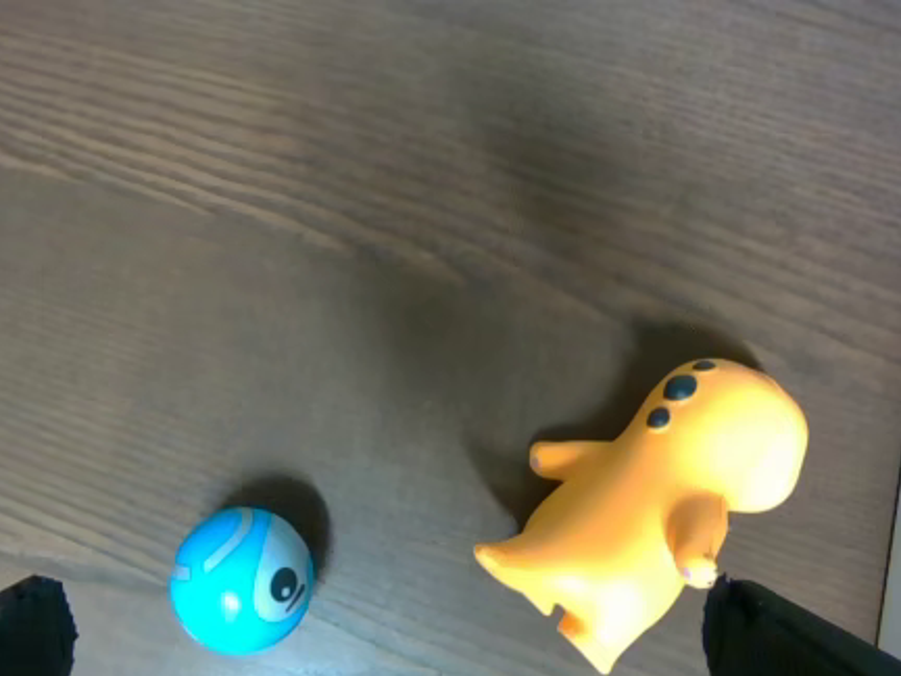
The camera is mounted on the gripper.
Is it a move to the right to line the TCP up with the yellow dinosaur toy?
yep

How far forward, along the gripper's axis, is the yellow dinosaur toy from the tips of the jaws? Measure in inches. Use a full sentence.
Depth-wise, along the approach, the yellow dinosaur toy lies in front of the fingers by 5 inches.

Need depth of the blue ball from the camera. Measure in inches. Use a full sentence.
In camera coordinates, the blue ball has a depth of 10 inches.

In order to align with the blue ball, should the arm translate left or right? Use a full sentence.
With the gripper as reference, the blue ball sits to the left.

